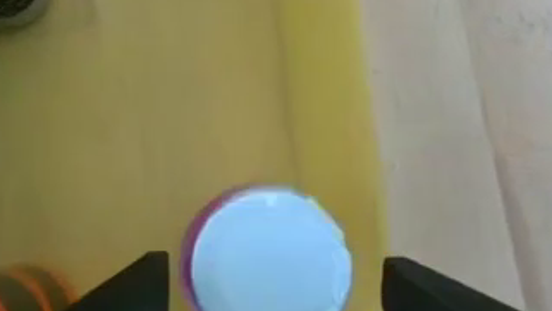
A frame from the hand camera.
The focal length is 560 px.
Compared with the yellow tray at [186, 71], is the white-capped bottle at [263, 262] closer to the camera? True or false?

true

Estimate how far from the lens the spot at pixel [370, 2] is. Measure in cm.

21.2 centimeters

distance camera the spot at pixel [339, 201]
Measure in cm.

19.7 centimeters

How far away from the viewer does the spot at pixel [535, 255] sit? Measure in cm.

20.5 centimeters

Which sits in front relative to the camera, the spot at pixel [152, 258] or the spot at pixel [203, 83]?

the spot at pixel [152, 258]

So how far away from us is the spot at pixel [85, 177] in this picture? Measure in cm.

18.8 centimeters

